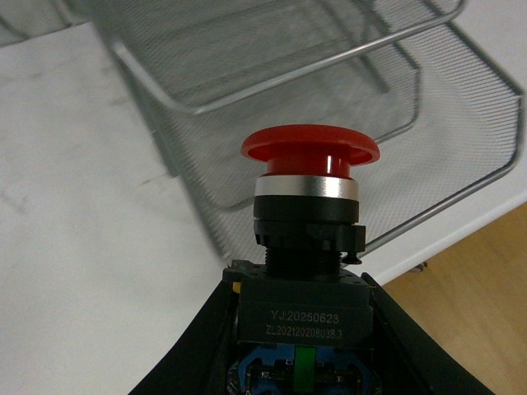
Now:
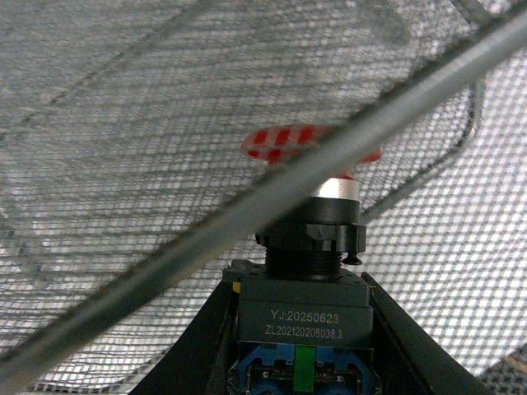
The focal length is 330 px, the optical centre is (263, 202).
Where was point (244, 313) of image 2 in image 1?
on the gripper
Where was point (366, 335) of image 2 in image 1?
on the gripper
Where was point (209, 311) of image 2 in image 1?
on the gripper
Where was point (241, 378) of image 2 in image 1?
on the gripper
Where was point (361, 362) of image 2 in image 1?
on the gripper
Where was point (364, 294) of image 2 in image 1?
on the gripper
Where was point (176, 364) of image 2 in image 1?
on the gripper
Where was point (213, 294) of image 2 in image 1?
on the gripper
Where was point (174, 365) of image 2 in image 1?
on the gripper
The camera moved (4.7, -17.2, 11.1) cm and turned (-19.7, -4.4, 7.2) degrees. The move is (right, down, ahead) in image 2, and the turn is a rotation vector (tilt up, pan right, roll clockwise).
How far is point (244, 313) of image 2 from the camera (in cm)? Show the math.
Same point in image 1: it moves with the camera, so can't triangulate
Depth ≈ 7.9 cm
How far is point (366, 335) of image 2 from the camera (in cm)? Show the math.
Same point in image 1: it moves with the camera, so can't triangulate
Depth ≈ 7.7 cm
